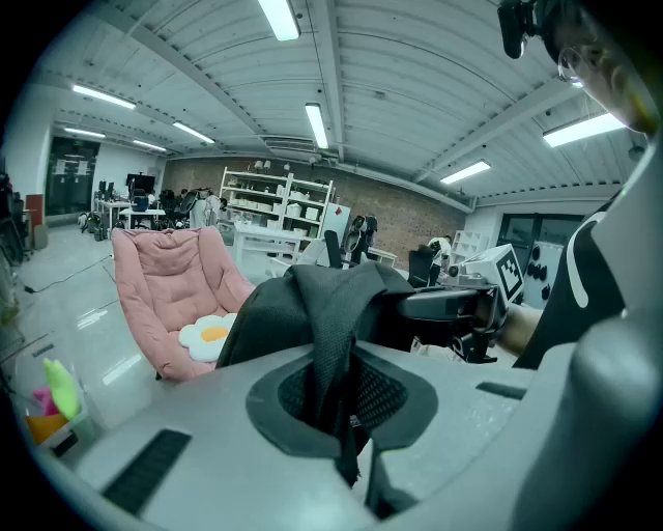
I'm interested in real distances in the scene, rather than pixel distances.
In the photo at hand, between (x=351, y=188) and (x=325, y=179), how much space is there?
0.710m

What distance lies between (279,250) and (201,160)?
5.399 meters

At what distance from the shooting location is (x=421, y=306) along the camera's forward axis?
16.8 cm

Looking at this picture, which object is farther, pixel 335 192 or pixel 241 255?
pixel 335 192

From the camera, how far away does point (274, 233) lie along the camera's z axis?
1.849 metres

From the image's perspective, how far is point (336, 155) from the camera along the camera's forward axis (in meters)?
3.362

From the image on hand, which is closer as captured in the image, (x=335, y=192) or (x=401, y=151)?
(x=401, y=151)

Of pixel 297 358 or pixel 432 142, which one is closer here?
pixel 297 358

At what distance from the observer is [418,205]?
3868 millimetres

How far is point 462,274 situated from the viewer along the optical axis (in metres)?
0.202

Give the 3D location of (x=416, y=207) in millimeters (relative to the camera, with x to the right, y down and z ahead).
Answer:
(2285, -1572, 3884)

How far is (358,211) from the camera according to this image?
156.18 inches

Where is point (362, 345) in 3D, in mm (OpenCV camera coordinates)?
(18, 52, 93)

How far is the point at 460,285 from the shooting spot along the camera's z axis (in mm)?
195

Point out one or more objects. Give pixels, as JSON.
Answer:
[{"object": "backpack", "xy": [311, 296]}]

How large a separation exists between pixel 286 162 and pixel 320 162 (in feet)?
3.071

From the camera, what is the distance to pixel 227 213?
3610mm

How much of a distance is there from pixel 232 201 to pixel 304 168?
2109 millimetres
